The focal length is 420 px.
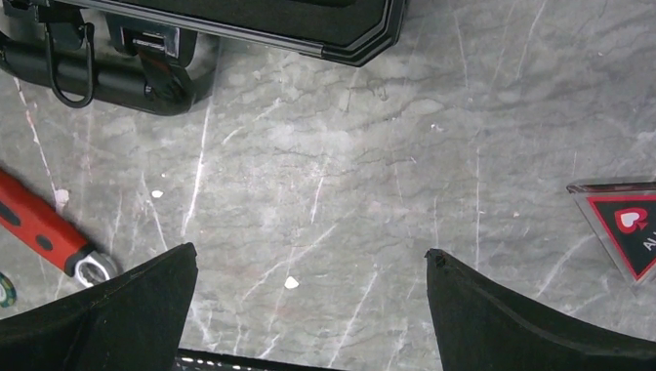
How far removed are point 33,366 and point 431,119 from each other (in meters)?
0.195

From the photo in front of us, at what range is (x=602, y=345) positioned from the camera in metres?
0.067

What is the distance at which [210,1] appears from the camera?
0.170m

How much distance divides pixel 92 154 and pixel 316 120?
0.157 metres

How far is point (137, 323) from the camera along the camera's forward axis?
0.104m

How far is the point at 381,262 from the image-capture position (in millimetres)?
259

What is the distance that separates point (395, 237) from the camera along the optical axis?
0.822ft

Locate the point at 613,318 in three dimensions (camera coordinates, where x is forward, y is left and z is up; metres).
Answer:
(0.239, -0.163, -0.076)

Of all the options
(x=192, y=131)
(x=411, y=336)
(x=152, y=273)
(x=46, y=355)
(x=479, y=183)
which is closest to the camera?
(x=46, y=355)

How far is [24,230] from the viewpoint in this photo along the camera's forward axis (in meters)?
0.297

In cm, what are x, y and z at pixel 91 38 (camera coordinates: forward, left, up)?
(22.1, 12.3, 7.6)

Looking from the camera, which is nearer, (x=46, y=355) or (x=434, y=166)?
(x=46, y=355)

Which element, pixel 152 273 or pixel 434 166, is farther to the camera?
pixel 434 166

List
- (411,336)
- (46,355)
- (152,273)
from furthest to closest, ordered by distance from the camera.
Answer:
(411,336)
(152,273)
(46,355)

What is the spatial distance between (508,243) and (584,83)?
90mm

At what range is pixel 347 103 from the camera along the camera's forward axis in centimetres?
22.7

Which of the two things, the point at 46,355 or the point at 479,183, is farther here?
the point at 479,183

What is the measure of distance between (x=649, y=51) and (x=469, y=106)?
0.078 m

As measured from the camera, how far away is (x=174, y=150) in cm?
26.3

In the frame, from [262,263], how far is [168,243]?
0.069 meters

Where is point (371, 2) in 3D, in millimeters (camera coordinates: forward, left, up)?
(159, -16, 68)

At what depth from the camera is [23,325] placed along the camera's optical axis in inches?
3.03

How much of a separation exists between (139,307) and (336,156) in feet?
0.500
